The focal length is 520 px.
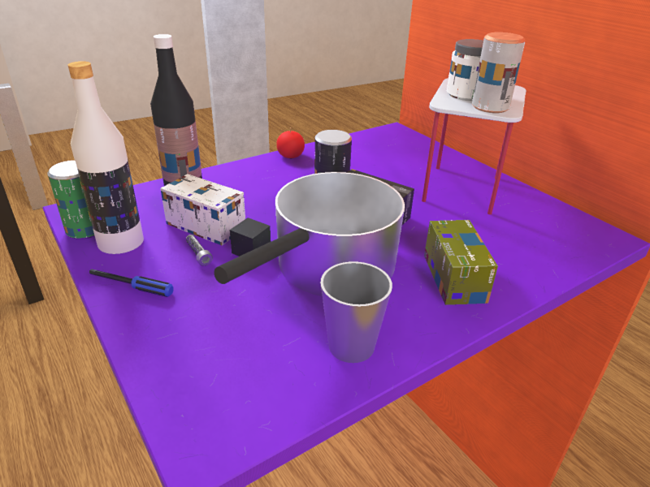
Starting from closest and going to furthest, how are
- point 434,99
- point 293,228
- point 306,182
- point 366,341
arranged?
point 366,341 < point 293,228 < point 306,182 < point 434,99

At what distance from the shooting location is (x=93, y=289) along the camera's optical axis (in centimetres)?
78.6

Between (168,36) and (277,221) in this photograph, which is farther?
(168,36)

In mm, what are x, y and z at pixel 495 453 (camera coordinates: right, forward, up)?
(498, 1511, -615)

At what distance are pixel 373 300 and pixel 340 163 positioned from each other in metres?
0.415

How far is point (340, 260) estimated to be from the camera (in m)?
0.743

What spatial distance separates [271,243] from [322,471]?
113.8 cm

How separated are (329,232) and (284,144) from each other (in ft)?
1.054

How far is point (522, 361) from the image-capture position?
4.296 ft

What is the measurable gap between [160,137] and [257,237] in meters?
0.290

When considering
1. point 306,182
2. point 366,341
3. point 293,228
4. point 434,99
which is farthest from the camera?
point 434,99

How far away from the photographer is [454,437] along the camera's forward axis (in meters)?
1.658

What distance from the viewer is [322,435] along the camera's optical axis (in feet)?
1.973

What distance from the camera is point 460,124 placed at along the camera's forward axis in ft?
4.099

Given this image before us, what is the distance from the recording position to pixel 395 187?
0.953 metres

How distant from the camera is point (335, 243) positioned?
2.382 feet

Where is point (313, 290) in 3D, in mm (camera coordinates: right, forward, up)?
(-18, 785, -71)

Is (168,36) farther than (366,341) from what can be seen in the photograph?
Yes

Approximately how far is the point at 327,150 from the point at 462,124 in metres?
0.415

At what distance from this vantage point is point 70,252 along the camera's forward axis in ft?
2.834

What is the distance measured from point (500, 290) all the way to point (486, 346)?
0.111 metres

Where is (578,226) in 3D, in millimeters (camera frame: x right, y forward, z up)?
(479, 976, 32)

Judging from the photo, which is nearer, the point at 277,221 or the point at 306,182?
the point at 277,221
